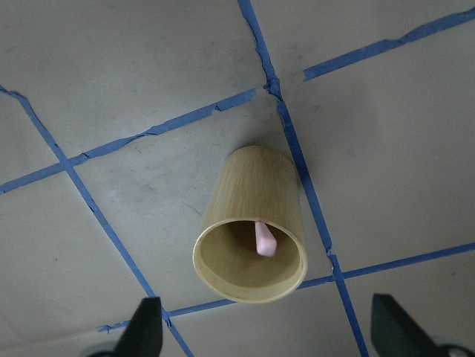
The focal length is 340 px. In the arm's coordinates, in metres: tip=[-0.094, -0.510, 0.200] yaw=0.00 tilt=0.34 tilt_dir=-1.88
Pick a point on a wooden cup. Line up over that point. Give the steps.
Wooden cup: pixel (251, 196)
Where the gripper would land: (270, 207)
Gap right in the image ≈ -0.014 m
Gap up in the image ≈ 0.002 m
Image right, in the arm's axes = (cos(yaw), sin(yaw)) = (cos(0.00), sin(0.00)) = (1.000, 0.000)
Image up, in the arm's axes = (-sin(yaw), cos(yaw)) = (0.000, 1.000)
Move = gap right × image right + gap up × image up = -0.014 × (1.000, 0.000) + 0.002 × (0.000, 1.000) = (-0.014, 0.002) m
Goal = tip + move = (-0.094, -0.510) + (-0.014, 0.002) = (-0.108, -0.508) m
Distance to move = √((-0.014)² + 0.002²) = 0.014 m
Lined up before moving (within 0.02 m)? 0.014 < 0.02, so yes
